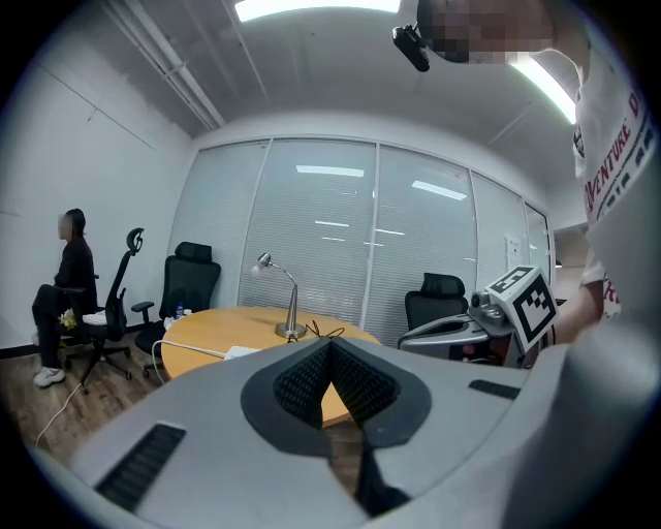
Kindly provide the distance between the lamp near x=291, y=311 and the surface at x=202, y=262. (in metres) Round it. Use a full sentence.
=> Between the lamp near x=291, y=311 and the surface at x=202, y=262, the distance is 1.1 metres.
